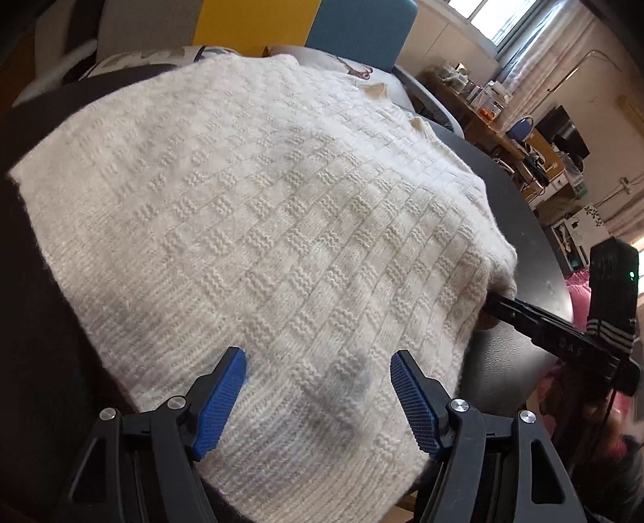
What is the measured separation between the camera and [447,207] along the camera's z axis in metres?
0.24

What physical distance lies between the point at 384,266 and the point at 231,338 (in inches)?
4.67

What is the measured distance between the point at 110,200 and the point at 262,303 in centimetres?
13.3

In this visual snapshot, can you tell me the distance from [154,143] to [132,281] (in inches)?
4.98

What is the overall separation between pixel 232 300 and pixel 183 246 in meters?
0.04

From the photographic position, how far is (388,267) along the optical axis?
186 millimetres

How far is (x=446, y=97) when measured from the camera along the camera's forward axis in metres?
0.95

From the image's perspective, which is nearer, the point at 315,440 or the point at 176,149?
the point at 315,440

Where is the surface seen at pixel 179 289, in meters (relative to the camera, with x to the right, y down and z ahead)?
(-0.077, 0.014, 0.124)

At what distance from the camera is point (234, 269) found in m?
0.14

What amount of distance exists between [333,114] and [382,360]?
11.52 inches

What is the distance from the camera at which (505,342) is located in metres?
0.23

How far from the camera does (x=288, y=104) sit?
0.882ft

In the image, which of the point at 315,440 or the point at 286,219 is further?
the point at 286,219

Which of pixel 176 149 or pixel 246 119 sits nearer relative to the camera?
pixel 176 149

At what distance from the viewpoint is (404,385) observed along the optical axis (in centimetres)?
9.6

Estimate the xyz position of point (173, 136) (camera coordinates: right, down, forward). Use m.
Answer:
(-0.126, -0.111, 0.175)

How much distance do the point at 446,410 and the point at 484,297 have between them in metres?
0.17

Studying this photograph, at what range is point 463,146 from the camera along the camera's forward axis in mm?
533

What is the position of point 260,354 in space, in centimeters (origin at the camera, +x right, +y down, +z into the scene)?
(-3.2, 4.8, 12.4)

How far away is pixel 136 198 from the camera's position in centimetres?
13.8

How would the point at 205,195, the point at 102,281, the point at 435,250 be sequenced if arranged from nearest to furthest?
the point at 102,281
the point at 205,195
the point at 435,250

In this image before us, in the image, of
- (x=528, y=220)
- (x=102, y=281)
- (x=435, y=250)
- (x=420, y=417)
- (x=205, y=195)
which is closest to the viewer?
(x=420, y=417)
